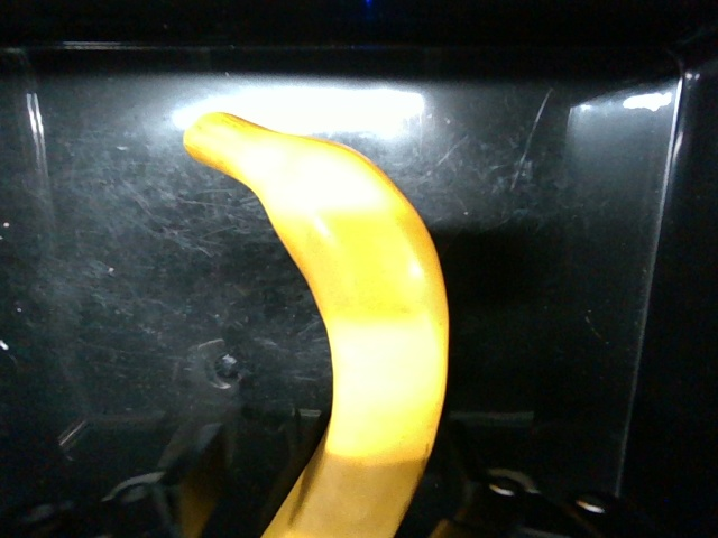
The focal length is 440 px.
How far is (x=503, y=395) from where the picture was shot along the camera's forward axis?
160 millimetres

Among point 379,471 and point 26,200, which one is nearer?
point 379,471

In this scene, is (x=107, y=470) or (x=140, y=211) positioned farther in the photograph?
(x=107, y=470)

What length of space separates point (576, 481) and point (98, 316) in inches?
7.52

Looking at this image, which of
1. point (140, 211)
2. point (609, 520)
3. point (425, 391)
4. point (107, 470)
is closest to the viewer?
point (609, 520)

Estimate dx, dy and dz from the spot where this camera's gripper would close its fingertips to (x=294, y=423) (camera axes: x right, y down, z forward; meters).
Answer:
(-0.016, -0.005, 0.001)

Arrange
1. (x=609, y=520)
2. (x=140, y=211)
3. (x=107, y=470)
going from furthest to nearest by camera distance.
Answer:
(x=107, y=470) > (x=140, y=211) > (x=609, y=520)

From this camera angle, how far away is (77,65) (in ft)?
0.46

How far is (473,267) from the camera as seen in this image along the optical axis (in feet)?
0.49

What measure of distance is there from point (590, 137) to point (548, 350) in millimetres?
74

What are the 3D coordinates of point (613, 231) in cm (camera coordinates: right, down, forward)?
(8.4, -1.4, 14.5)

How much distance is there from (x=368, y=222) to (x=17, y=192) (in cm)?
12.7

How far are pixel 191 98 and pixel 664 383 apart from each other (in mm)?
189

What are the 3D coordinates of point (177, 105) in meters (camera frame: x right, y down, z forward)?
(-0.060, -0.055, 0.141)

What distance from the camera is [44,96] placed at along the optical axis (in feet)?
0.47

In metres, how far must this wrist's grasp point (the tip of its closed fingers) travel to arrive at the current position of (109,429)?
0.09

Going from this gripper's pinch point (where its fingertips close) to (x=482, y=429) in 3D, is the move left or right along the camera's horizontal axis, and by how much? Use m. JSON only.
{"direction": "right", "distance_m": 0.056}

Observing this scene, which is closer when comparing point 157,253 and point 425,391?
point 425,391

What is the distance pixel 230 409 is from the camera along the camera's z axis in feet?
0.54

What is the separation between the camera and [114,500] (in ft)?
0.35

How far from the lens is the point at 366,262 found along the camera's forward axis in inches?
4.60

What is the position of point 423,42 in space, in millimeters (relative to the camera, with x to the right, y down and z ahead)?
(19, -72, 133)

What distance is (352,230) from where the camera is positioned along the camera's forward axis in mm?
117

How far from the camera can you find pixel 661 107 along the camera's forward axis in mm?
136

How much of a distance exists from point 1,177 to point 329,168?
11.9cm

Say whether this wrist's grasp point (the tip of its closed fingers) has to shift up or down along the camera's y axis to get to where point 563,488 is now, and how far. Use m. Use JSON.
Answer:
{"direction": "down", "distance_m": 0.021}

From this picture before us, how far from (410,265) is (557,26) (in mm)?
84
